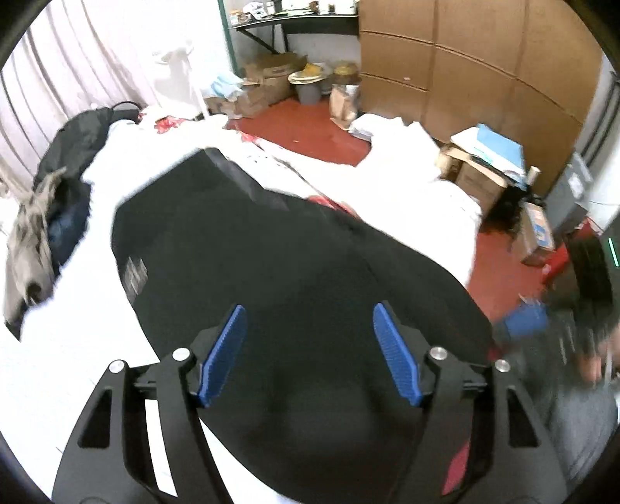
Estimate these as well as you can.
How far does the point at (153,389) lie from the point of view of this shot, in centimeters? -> Maybe 6.0 cm.
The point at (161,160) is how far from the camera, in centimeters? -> I'd say 53.9 cm.
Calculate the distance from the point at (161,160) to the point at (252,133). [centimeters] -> Roughly 100.7 cm in a straight line.
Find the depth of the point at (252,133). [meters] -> The camera is 1.403 m from the point at (252,133).
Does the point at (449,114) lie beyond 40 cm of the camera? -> yes
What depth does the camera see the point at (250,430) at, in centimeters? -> Looks like 15.9 cm.
